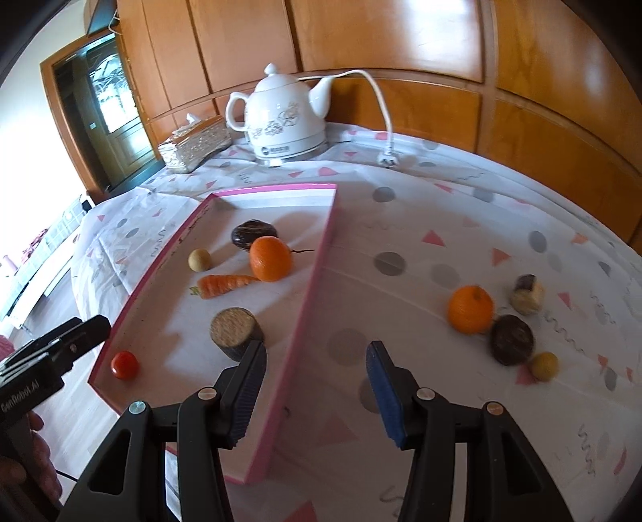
[request] Tell me which of the dark round fruit at pixel x=512, y=339 and the point at x=131, y=272 is more distant from the lens. Answer in a sentence.
[reply] As for the dark round fruit at pixel x=512, y=339 and the point at x=131, y=272, the farther away is the point at x=131, y=272.
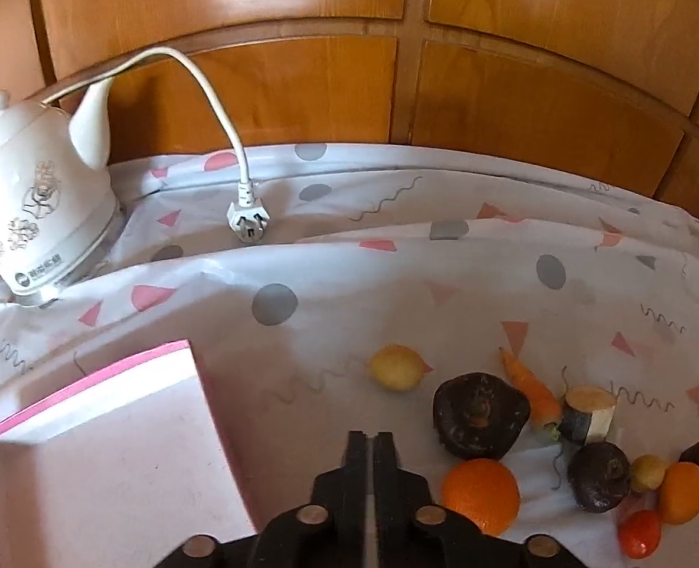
[request] Tell me which of the patterned tablecloth at pixel x=428, y=301 and the pink box at pixel x=91, y=466 is more distant from the lens. Answer in a sentence.
[reply] As for the patterned tablecloth at pixel x=428, y=301 and the pink box at pixel x=91, y=466, the farther away is the patterned tablecloth.
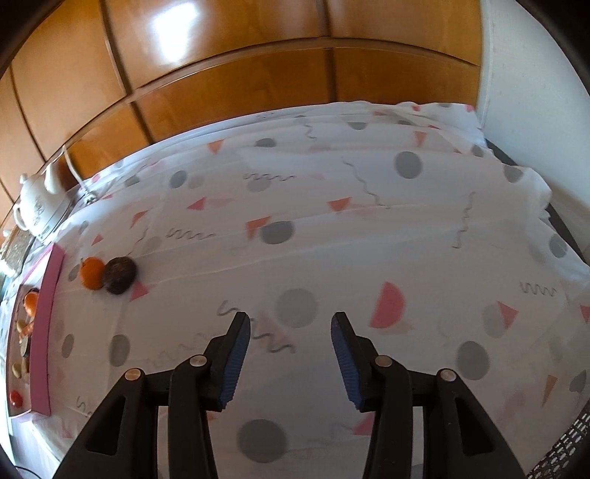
[request] Tell me which of the point at x=339, y=352 and the dark round fruit at pixel x=120, y=275 is more distant from the lens. Answer in a sentence.
[reply] As for the point at x=339, y=352 and the dark round fruit at pixel x=120, y=275, the farther away is the dark round fruit at pixel x=120, y=275.
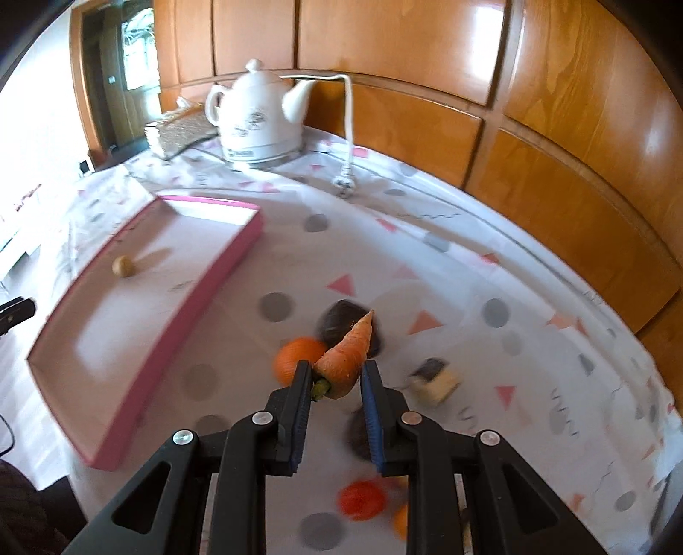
[request] Tell me which of the dark fruit at pixel x=337, y=317 and the red fruit at pixel x=361, y=499 is more distant from the lens. Answer in a sentence.
[reply] As for the dark fruit at pixel x=337, y=317 and the red fruit at pixel x=361, y=499, the farther away is the dark fruit.
